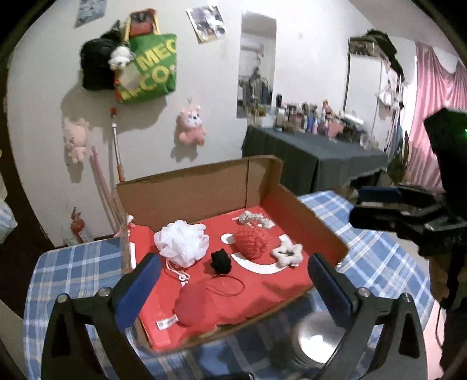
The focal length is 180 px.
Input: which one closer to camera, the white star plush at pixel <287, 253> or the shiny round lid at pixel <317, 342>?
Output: the shiny round lid
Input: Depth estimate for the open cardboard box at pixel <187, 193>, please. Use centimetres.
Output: 36.4 cm
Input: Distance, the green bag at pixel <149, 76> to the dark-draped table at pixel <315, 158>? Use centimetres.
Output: 89.6 cm
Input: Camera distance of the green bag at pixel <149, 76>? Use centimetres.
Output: 63.3 cm
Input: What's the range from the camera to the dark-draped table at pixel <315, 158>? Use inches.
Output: 30.0 in
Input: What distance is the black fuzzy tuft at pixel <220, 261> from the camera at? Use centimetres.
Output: 28.8 cm
